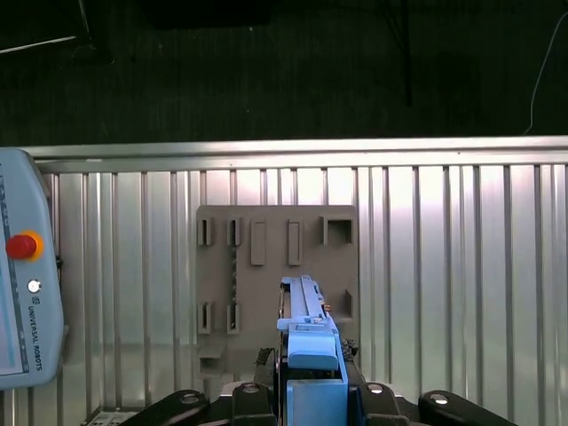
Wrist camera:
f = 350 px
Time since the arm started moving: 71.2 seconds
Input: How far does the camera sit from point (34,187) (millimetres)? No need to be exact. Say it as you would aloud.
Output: four hundred twenty-one millimetres
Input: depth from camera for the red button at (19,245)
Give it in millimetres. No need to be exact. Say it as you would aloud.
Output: four hundred three millimetres
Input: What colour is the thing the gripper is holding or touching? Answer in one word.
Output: Blue
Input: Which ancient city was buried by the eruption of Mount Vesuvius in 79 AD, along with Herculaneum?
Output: Pompeii
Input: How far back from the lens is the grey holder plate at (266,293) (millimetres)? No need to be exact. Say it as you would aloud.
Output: four hundred forty-eight millimetres
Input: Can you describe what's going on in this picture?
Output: A robot's gripper reaches over a ridged metal work surface, with a light blue part in front of it and a grey plate with raised slots beyond. A Universal Robots control tablet with a red button sits at the left. The background past the table is dark.
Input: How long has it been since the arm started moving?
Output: It has been 71.2 seconds since the arm started moving.
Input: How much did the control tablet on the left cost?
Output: Can't tell from the photo.
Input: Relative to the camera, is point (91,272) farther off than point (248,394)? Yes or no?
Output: yes
